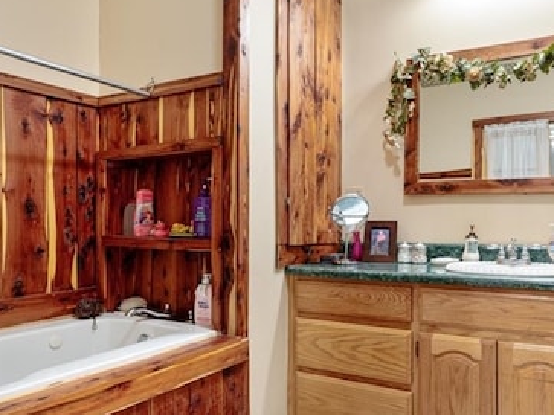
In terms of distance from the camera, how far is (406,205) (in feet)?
7.61

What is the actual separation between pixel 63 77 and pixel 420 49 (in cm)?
183

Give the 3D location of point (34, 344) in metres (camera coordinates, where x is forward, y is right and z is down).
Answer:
(2.03, -1.01, 0.59)

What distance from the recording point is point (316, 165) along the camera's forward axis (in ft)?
7.73

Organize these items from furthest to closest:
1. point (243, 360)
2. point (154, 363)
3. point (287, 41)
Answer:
point (287, 41) → point (243, 360) → point (154, 363)

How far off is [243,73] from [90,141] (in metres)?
0.99

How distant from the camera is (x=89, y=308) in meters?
2.25

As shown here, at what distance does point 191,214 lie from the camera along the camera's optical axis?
219cm

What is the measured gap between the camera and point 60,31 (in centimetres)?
240

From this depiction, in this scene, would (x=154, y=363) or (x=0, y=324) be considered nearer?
(x=154, y=363)

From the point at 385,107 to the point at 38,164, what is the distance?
5.77 feet

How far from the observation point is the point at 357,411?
188 centimetres

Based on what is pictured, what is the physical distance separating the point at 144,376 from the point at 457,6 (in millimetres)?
2257

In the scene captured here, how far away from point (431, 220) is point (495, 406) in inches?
39.8

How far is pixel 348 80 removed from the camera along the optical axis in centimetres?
257

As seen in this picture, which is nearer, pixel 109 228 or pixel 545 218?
pixel 545 218

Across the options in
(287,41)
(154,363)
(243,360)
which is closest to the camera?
(154,363)

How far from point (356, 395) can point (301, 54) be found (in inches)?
68.0

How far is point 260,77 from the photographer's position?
2.05m

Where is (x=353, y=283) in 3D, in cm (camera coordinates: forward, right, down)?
(193, 36, 35)

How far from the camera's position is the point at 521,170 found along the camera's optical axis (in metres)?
1.95

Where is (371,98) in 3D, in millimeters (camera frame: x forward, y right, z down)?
(2475, 564, -638)
